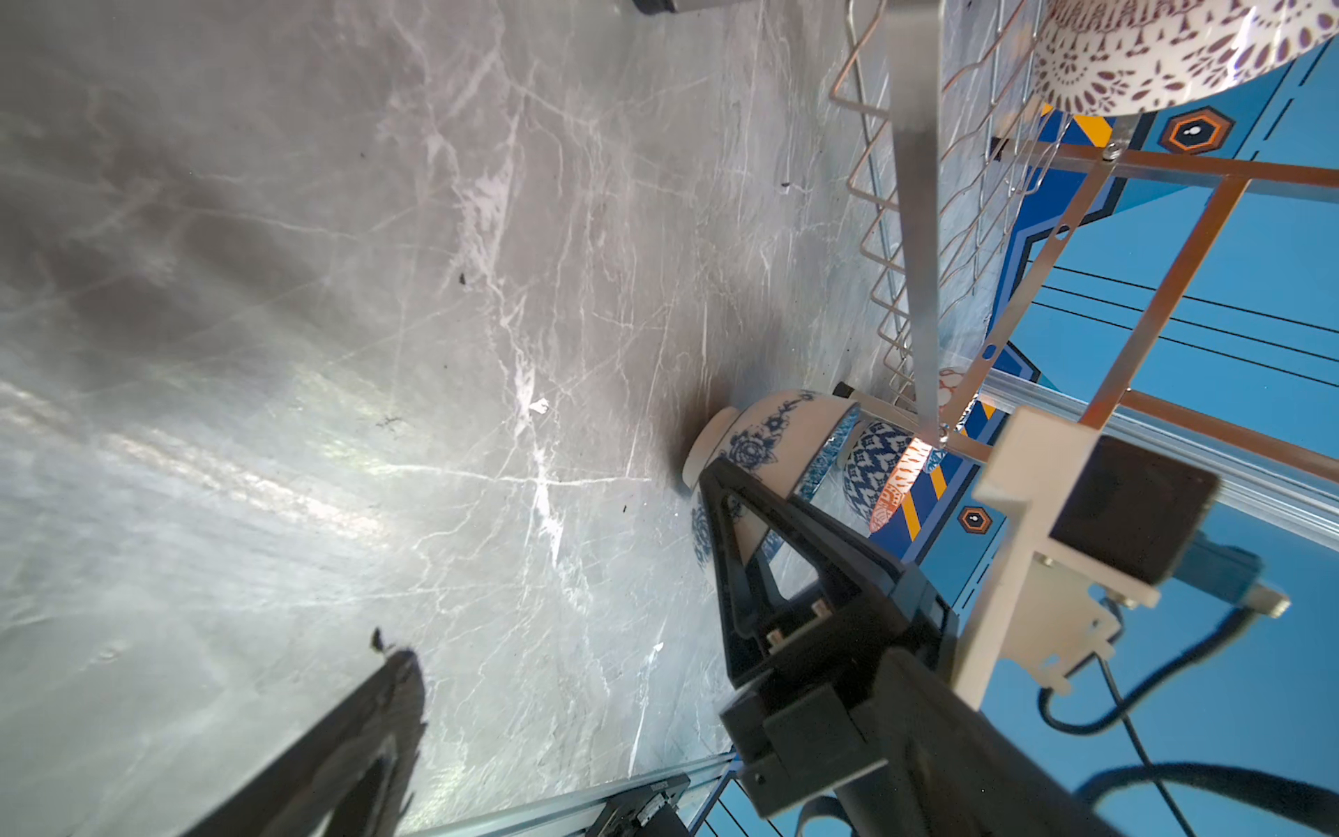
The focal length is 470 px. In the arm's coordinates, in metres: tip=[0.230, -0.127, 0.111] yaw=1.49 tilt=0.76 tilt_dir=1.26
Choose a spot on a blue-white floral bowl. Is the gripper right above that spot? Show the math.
Blue-white floral bowl: at (768, 442)
Going straight down, the gripper lands at: (435, 435)
Offset right in the picture ≈ 0.117 m
Offset up in the picture ≈ -0.037 m
Picture right, in the arm's axes = (cos(yaw), sin(yaw)) = (cos(1.49), sin(1.49)) = (0.081, 0.997)
Picture up, in the arm's axes = (-sin(yaw), cos(yaw)) = (-0.997, 0.081)
Move = offset right × picture right + offset up × picture up = 0.117 × (0.081, 0.997) + (-0.037) × (-0.997, 0.081) = (0.046, 0.114) m
New position = tip + move = (0.230, -0.127) + (0.046, 0.114) = (0.276, -0.013) m
Distance to move = √(0.046² + 0.114²) = 0.123 m
Lined up (within 0.02 m)? 0.123 ≥ 0.02, so no
